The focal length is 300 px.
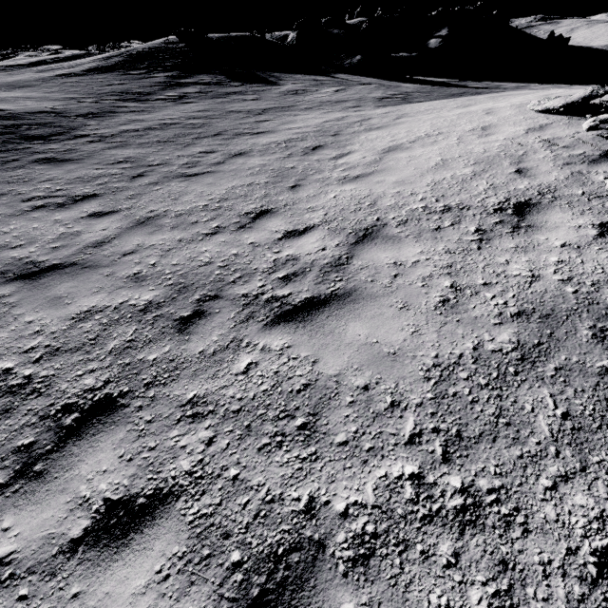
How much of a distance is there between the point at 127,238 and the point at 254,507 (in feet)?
15.9

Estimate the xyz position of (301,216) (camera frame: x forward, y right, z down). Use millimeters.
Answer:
(5516, -43, -1594)

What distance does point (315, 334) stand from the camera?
321 cm

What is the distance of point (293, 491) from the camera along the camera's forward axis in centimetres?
216

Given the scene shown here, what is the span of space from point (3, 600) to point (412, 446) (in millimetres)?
2805

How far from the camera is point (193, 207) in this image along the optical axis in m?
6.08

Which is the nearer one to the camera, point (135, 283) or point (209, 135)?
point (135, 283)

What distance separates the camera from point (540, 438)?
2203 mm

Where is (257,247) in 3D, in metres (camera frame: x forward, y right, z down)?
(4.80, -0.73, -0.89)

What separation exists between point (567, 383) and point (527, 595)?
153 centimetres

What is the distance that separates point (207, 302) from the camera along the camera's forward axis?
3881 millimetres

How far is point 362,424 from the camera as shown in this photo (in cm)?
246

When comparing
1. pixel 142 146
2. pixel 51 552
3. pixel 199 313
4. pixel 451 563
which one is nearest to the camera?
pixel 451 563

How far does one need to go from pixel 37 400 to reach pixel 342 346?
2999 millimetres

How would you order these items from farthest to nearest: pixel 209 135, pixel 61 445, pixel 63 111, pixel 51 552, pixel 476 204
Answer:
pixel 63 111
pixel 209 135
pixel 476 204
pixel 61 445
pixel 51 552

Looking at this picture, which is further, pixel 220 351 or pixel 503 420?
pixel 220 351

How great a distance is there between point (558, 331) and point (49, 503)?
4.42 meters

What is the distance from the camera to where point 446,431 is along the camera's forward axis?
233 centimetres

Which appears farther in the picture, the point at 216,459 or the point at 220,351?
the point at 220,351

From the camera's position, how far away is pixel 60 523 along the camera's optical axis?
2158 mm

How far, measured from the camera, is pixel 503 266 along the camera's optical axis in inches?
138

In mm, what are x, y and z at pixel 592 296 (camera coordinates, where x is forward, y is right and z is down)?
(2977, 2823, -70)

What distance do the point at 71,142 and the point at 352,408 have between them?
12.2 metres
